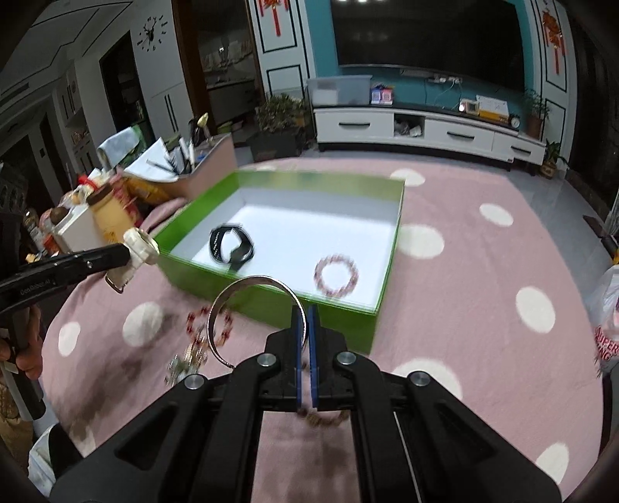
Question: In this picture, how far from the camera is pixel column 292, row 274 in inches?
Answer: 11.0 in or so.

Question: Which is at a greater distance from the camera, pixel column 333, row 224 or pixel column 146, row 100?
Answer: That would be pixel column 146, row 100.

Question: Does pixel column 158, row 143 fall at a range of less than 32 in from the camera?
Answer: Yes

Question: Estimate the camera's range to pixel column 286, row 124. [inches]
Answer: About 71.6 in from the camera.

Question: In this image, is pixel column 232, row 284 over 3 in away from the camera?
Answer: Yes

